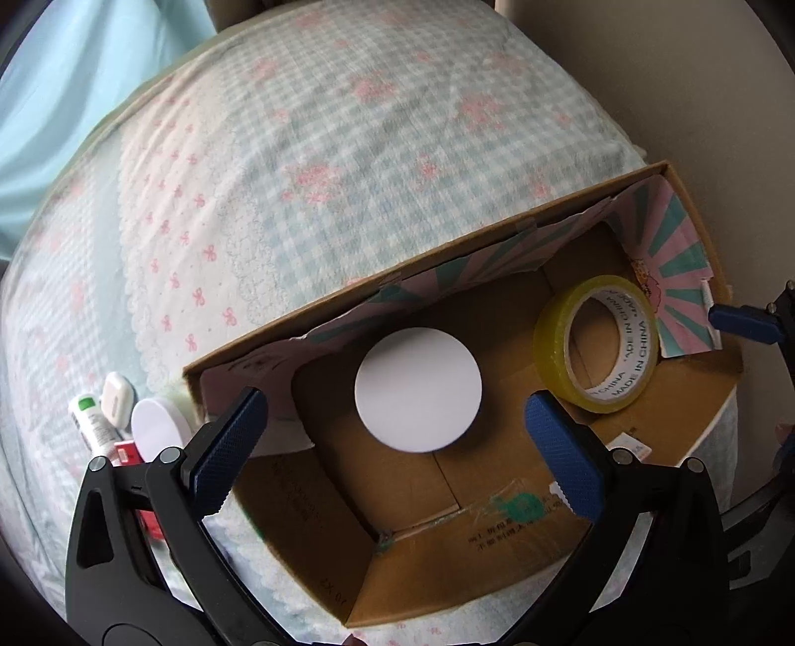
In camera coordinates, the white lid located at (418, 386) has a depth of 6 inches.
To fit around the white lid located at (418, 386), the fingers should spread 3 inches.
